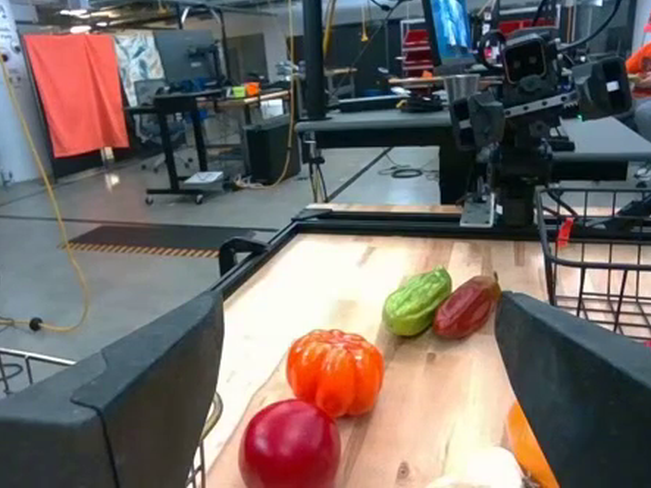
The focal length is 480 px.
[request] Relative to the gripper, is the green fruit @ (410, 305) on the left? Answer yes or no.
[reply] No.
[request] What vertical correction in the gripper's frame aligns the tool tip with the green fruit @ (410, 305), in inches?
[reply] Down by 7.3 in.
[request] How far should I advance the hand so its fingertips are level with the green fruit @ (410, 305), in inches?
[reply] Around 13.2 in.
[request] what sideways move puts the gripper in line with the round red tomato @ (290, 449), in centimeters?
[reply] Left by 2.9 cm.
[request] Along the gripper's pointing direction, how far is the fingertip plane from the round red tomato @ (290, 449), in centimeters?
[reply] Around 13.8 cm.
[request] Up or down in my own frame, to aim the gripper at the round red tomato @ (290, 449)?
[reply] Down.
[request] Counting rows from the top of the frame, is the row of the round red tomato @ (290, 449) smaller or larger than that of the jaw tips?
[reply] Larger.
